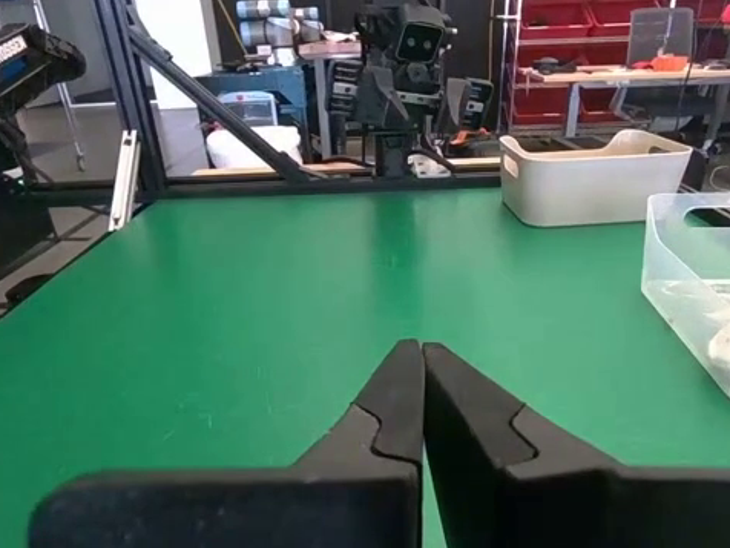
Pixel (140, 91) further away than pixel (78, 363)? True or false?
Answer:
True
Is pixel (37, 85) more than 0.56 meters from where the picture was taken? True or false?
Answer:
True
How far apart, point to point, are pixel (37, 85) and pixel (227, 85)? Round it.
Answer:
2.10 meters
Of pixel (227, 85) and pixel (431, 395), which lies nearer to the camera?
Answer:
Pixel (431, 395)
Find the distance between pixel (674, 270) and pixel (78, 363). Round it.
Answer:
0.45 meters
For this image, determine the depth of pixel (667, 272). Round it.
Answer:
0.38 meters
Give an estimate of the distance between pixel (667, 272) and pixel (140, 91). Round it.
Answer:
0.67 meters
